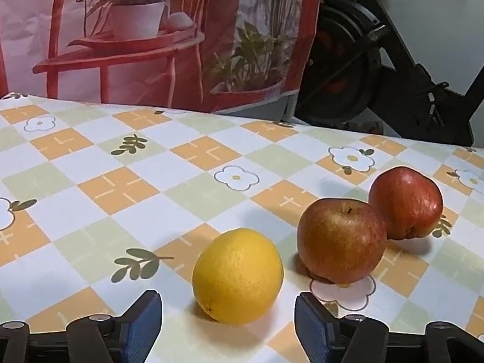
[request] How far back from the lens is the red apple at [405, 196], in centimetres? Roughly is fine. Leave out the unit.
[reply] 31
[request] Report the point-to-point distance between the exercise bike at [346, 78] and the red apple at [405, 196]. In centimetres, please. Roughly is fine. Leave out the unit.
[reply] 116
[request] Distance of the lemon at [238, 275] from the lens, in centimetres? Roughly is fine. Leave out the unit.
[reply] 22
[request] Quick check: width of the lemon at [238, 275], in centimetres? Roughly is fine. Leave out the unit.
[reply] 5
